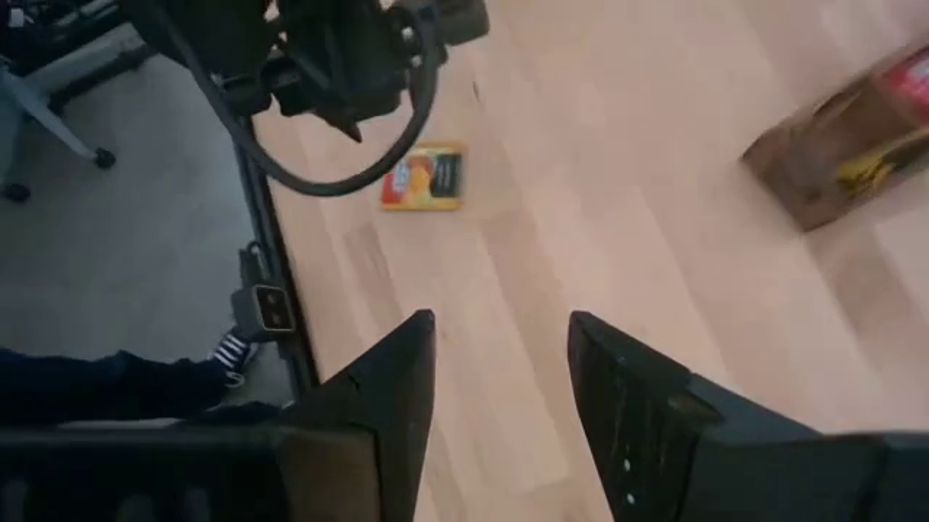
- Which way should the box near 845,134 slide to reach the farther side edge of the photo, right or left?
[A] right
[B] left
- [B]
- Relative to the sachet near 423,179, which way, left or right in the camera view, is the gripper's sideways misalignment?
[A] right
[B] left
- [A]
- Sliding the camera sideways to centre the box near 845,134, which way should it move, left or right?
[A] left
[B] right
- [B]
